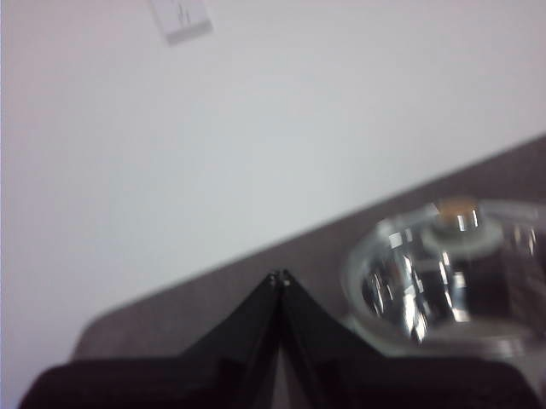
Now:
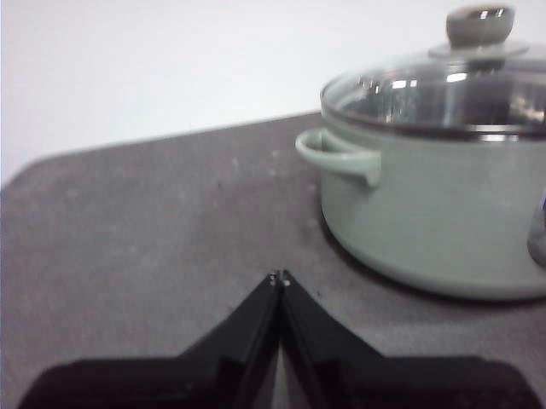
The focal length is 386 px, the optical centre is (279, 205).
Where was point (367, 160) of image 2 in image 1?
hidden
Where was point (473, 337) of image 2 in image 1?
out of view
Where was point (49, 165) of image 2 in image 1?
[104, 324]
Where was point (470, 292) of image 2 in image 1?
out of view
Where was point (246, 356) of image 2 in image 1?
on the gripper
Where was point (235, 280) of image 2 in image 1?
out of view
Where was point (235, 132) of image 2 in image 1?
[261, 258]
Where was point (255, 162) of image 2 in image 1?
hidden
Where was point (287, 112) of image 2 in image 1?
[302, 226]
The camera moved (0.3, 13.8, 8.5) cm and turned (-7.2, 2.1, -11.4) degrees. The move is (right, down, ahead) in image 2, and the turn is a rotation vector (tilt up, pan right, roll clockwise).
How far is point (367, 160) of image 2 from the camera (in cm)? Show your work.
Same point in image 1: hidden, so can't triangulate
Depth by eye ≈ 25.5 cm
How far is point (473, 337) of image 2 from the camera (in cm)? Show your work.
Same point in image 1: out of view, so can't triangulate
Depth by eye ≈ 26.3 cm
